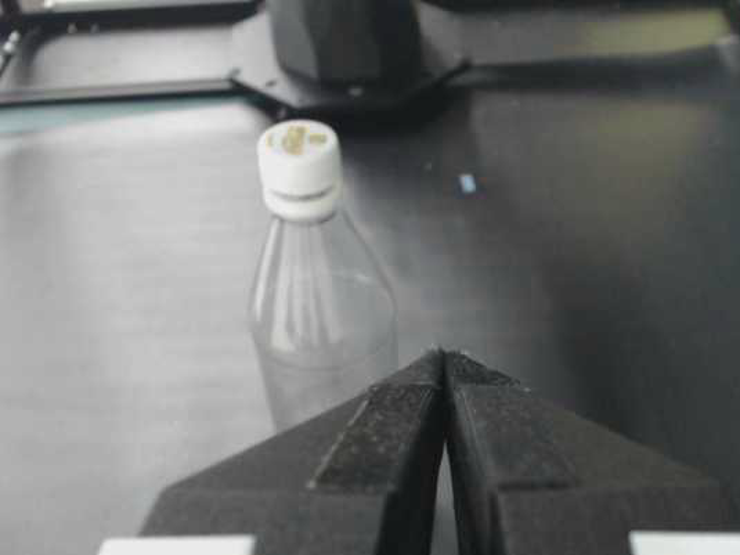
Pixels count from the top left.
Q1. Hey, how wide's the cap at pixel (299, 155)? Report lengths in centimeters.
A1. Approximately 3.1 centimeters

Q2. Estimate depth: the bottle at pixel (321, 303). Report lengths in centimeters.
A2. Approximately 38.1 centimeters

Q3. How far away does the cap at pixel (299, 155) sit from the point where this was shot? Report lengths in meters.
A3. Approximately 0.338 meters

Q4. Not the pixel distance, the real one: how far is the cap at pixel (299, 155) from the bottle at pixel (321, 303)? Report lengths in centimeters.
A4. Approximately 6.9 centimeters

